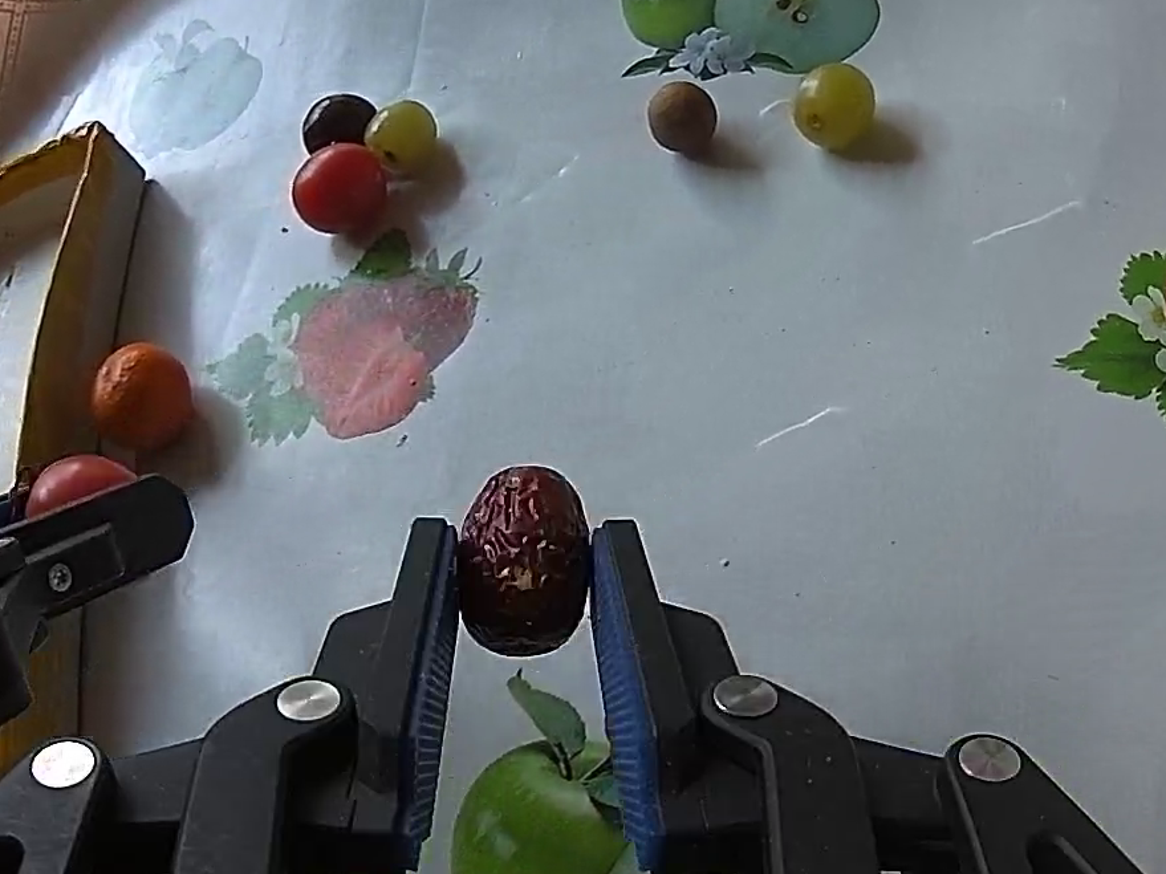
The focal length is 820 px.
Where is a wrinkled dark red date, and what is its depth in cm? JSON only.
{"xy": [524, 559], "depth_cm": 11.6}
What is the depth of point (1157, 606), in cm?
12.4
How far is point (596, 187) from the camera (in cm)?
24.9
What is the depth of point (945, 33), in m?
0.23
